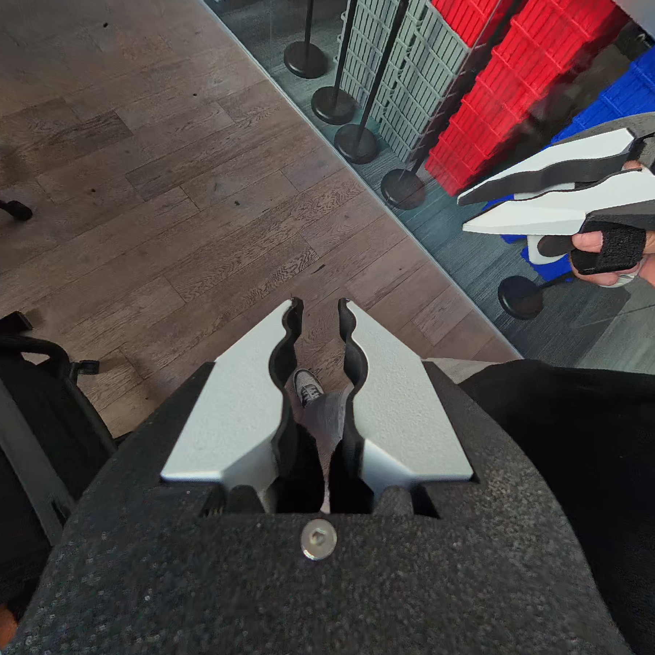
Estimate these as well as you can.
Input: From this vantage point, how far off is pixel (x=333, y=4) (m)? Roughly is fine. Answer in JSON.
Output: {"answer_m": 1.9}
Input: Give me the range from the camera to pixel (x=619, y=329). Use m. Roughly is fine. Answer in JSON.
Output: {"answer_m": 1.7}
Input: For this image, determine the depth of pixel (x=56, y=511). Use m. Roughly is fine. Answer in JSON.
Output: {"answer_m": 0.5}
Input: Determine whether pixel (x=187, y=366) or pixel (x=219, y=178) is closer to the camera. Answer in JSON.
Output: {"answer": "pixel (x=187, y=366)"}
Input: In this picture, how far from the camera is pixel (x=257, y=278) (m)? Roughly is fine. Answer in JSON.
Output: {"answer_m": 1.3}
